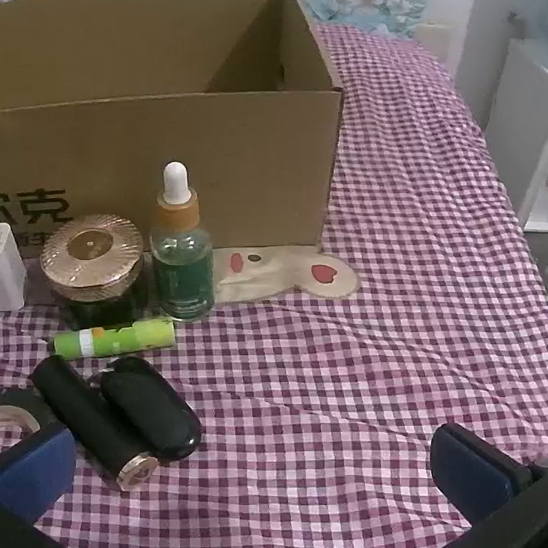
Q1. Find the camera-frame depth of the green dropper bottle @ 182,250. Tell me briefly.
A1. About 27.3 centimeters.

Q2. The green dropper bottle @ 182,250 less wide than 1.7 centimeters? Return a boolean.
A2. False

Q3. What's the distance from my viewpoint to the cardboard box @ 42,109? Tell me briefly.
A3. About 26.0 centimeters.

